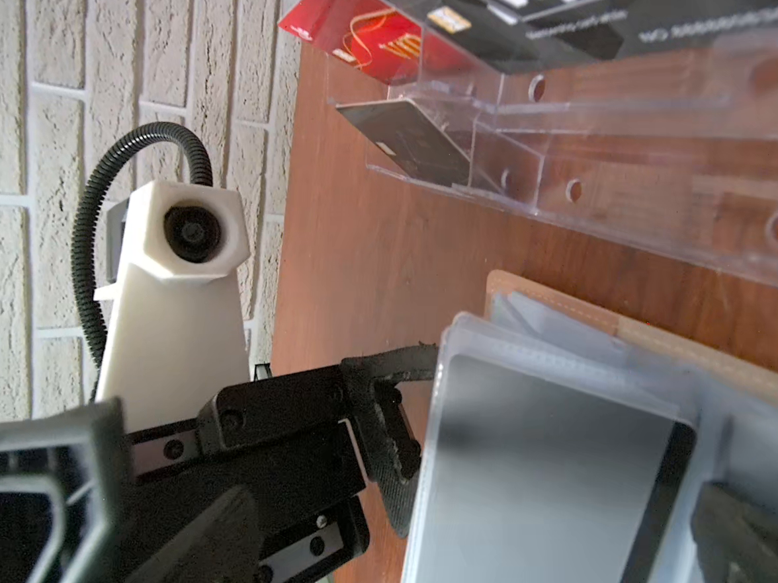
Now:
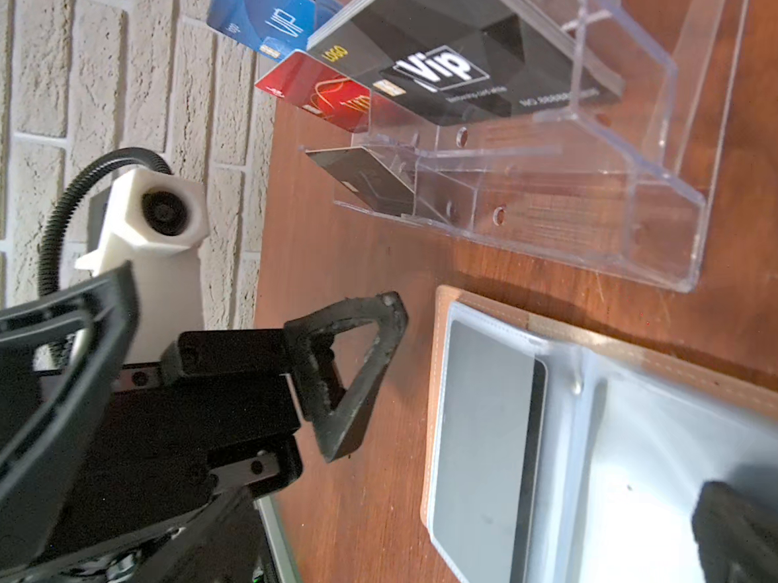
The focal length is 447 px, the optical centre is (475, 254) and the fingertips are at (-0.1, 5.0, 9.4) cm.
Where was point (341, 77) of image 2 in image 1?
[384, 7]
